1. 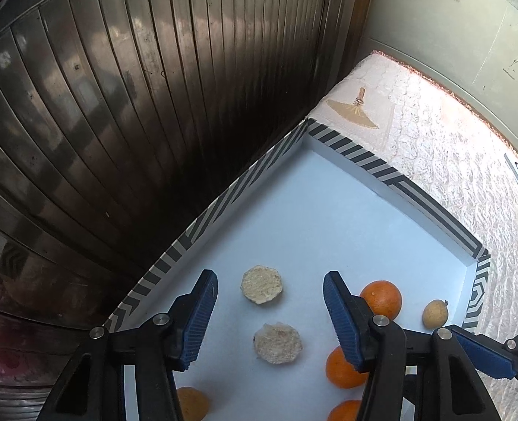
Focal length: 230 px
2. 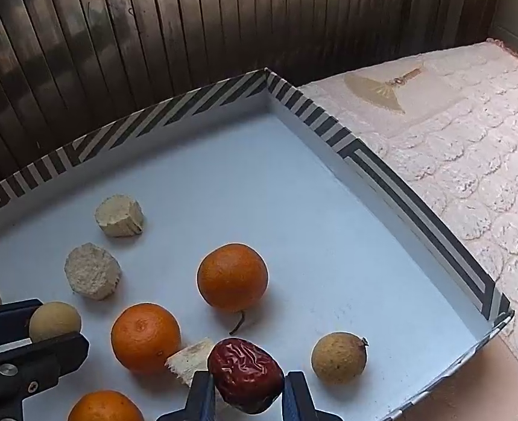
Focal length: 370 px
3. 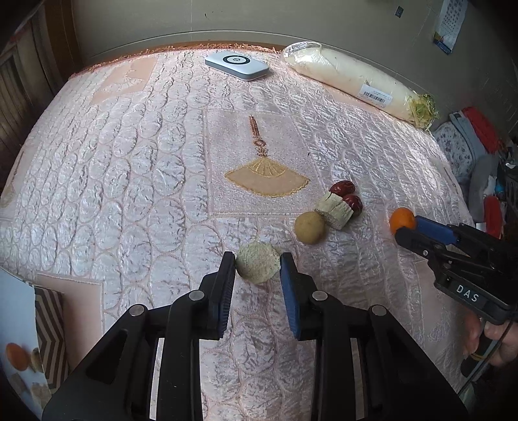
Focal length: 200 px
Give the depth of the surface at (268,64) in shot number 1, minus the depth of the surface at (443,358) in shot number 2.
17.1cm

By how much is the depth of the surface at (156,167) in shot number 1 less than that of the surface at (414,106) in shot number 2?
5.8cm

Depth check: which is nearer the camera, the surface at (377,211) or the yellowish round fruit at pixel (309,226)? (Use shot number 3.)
The yellowish round fruit at pixel (309,226)

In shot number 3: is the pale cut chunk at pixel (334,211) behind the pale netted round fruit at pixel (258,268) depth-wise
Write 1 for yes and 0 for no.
1

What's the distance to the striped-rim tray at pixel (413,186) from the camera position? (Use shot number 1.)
Approximately 16.3cm

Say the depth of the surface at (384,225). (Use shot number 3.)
Approximately 17.7cm

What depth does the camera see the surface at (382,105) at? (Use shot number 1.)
Approximately 27.8cm

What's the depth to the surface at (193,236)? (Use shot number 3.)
Approximately 14.4cm

